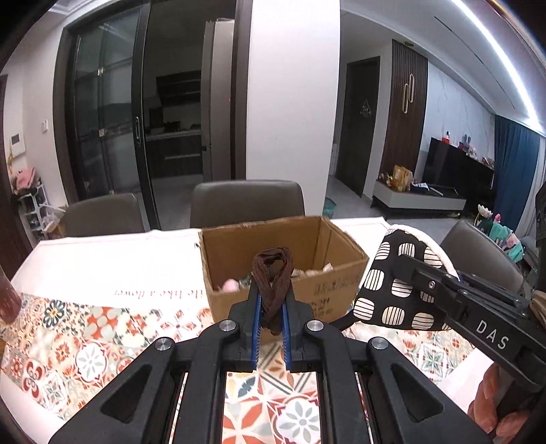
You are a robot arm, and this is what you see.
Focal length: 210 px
How far is the open cardboard box at x=328, y=290 from me, looking through this camera? Roughly is fine.
Answer:
11 inches
What's the camera depth reading for pixel x=166, y=321? Roughly is fine.
Answer:
13 inches
The floral-patterned tablecloth at x=102, y=328 is how far from the camera? Roughly is fine.
Answer:
11 inches
Which has the larger distance to the camera, pixel x=319, y=191 or pixel x=329, y=253?
Answer:
Pixel x=319, y=191
Judge whether pixel x=332, y=88 lies more than 75 inches away from the camera.
Answer:
Nope
Depth of pixel x=303, y=102 from the viewer? Roughly is fine.
Answer:
45 inches
need distance the floral-patterned tablecloth at x=102, y=328 to pixel x=329, y=253
Roughly is fine.
Answer:
19 inches
Depth of pixel x=362, y=128 from the viewer? Roughly is fine.
Answer:
101 inches
